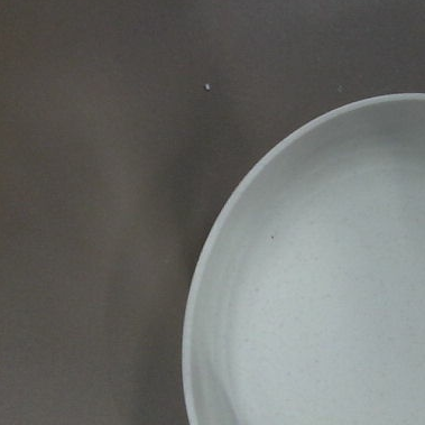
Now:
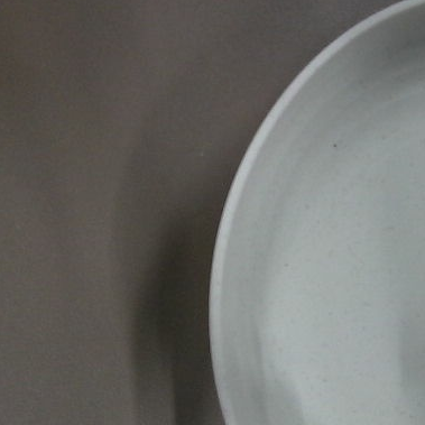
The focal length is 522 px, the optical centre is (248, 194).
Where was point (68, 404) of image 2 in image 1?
out of view
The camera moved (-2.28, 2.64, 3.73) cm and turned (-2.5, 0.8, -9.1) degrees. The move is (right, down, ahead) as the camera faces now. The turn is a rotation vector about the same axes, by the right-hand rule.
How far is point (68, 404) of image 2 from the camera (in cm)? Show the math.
Match in image 1: out of view, so can't triangulate
Depth ≈ 15.7 cm
